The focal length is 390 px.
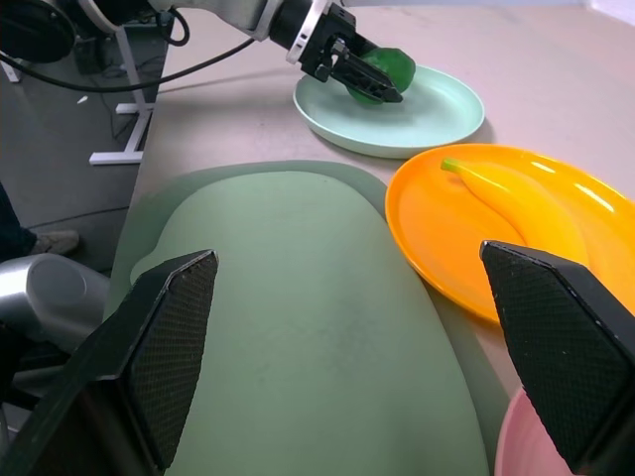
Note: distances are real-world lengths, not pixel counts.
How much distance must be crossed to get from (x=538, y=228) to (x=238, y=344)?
0.721 feet

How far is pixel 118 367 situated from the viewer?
5.6 centimetres

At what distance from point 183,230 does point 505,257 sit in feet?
0.772

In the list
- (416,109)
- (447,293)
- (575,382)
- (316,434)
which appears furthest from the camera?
(416,109)

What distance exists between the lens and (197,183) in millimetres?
323

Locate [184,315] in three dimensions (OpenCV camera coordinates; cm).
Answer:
(-2.5, 1.6, 7.7)

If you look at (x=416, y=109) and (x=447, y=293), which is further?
(x=416, y=109)

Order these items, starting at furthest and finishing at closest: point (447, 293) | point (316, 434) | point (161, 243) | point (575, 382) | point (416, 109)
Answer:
1. point (416, 109)
2. point (161, 243)
3. point (447, 293)
4. point (316, 434)
5. point (575, 382)

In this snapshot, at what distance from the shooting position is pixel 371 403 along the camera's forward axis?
198mm

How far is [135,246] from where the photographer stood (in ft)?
0.894

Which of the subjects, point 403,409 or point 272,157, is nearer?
point 403,409

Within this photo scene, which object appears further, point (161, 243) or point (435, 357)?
point (161, 243)

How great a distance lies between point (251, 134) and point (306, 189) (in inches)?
4.22

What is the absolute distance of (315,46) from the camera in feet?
1.183

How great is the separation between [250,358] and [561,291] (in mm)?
174

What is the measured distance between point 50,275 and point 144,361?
1.374 ft

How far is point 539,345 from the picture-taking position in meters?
0.076

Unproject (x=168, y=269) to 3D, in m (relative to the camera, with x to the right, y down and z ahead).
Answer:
(-0.029, 0.007, 0.080)

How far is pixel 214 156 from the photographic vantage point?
358 mm

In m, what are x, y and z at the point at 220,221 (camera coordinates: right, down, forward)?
(-0.067, -0.011, 0.288)

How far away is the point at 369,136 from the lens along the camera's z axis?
1.231 feet

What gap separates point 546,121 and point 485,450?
0.367 metres

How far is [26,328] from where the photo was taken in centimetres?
37.3
